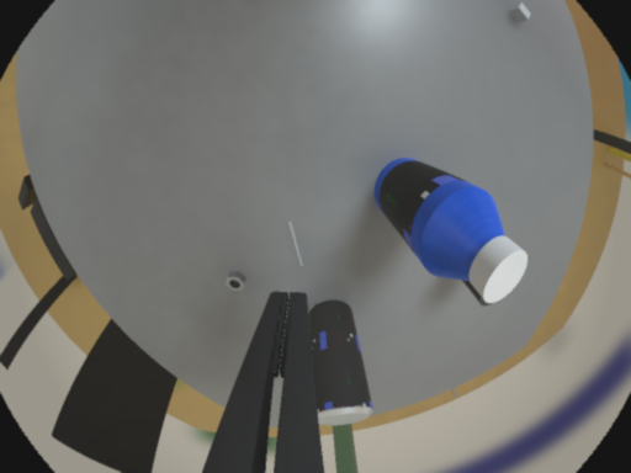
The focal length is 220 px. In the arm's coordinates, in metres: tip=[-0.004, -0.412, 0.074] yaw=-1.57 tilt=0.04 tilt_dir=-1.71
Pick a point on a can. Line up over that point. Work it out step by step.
Can: at (338, 365)
Spot straight below the gripper: (297, 202)
Error right in the picture ≈ 0.034 m
Error up in the picture ≈ -0.113 m
Picture right, in the arm's axes = (cos(yaw), sin(yaw)) = (cos(-1.57), sin(-1.57)) = (0.001, -1.000)
Picture up, in the arm's axes = (-sin(yaw), cos(yaw)) = (1.000, 0.001)
Move = error right × picture right + error up × picture up = 0.034 × (0.001, -1.000) + (-0.113) × (1.000, 0.001) = (-0.113, -0.034) m
Goal = tip + move = (-0.004, -0.412) + (-0.113, -0.034) = (-0.117, -0.446) m
Length of the move = √((-0.113)² + (-0.034)²) = 0.118 m
Lined up before moving (within 0.02 m)? 0.118 ≥ 0.02, so no
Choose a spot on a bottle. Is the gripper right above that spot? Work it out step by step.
Bottle: at (450, 227)
Spot straight below the gripper: (297, 202)
Error right in the picture ≈ 0.076 m
Error up in the picture ≈ 0.025 m, ignoring height (the point only appears below the landing spot because of the viewpoint)
Picture right, in the arm's axes = (cos(yaw), sin(yaw)) = (cos(-1.57), sin(-1.57)) = (0.001, -1.000)
Picture up, in the arm's axes = (-sin(yaw), cos(yaw)) = (1.000, 0.001)
Move = error right × picture right + error up × picture up = 0.076 × (0.001, -1.000) + 0.025 × (1.000, 0.001) = (0.025, -0.076) m
Goal = tip + move = (-0.004, -0.412) + (0.025, -0.076) = (0.021, -0.488) m
Length of the move = √(0.025² + (-0.076)²) = 0.080 m
Lined up (within 0.02 m)? 0.080 ≥ 0.02, so no
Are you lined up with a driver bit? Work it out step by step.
Driver bit: at (295, 242)
Spot straight below the gripper: (297, 202)
Error right in the picture ≈ -0.003 m
Error up in the picture ≈ -0.038 m
Picture right, in the arm's axes = (cos(yaw), sin(yaw)) = (cos(-1.57), sin(-1.57)) = (0.001, -1.000)
Picture up, in the arm's axes = (-sin(yaw), cos(yaw)) = (1.000, 0.001)
Move = error right × picture right + error up × picture up = -0.003 × (0.001, -1.000) + (-0.038) × (1.000, 0.001) = (-0.038, 0.003) m
Goal = tip + move = (-0.004, -0.412) + (-0.038, 0.003) = (-0.042, -0.409) m
Length of the move = √((-0.038)² + 0.003²) = 0.038 m
Lined up (within 0.02 m)? 0.038 ≥ 0.02, so no
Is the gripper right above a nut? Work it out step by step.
Nut: at (234, 283)
Spot straight below the gripper: (297, 202)
Error right in the picture ≈ -0.072 m
Error up in the picture ≈ -0.091 m
Picture right, in the arm's axes = (cos(yaw), sin(yaw)) = (cos(-1.57), sin(-1.57)) = (0.001, -1.000)
Picture up, in the arm's axes = (-sin(yaw), cos(yaw)) = (1.000, 0.001)
Move = error right × picture right + error up × picture up = -0.072 × (0.001, -1.000) + (-0.091) × (1.000, 0.001) = (-0.091, 0.072) m
Goal = tip + move = (-0.004, -0.412) + (-0.091, 0.072) = (-0.095, -0.340) m
Length of the move = √((-0.091)² + 0.072²) = 0.116 m
Lined up (within 0.02 m)? 0.116 ≥ 0.02, so no
